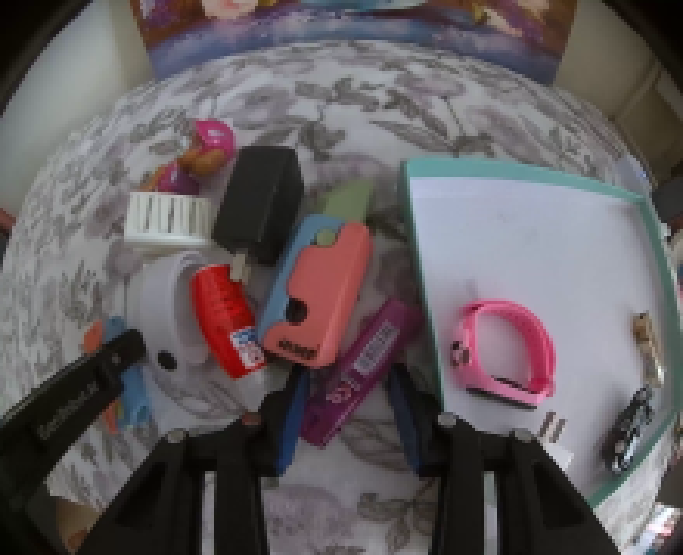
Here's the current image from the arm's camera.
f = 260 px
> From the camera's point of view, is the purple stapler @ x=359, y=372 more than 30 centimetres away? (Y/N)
N.
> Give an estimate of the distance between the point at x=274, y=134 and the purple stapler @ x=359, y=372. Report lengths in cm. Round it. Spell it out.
Seventeen centimetres.
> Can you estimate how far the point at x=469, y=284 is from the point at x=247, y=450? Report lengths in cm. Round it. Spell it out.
Thirteen centimetres.
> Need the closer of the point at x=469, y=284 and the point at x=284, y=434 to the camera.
The point at x=284, y=434.
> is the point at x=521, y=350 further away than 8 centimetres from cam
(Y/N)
Y.
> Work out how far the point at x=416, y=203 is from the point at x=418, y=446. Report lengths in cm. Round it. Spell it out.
Thirteen centimetres.
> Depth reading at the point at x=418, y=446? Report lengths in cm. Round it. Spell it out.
Seven centimetres.
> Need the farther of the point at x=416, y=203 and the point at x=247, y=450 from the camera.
The point at x=416, y=203.
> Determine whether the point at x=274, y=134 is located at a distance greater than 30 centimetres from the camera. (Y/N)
N.
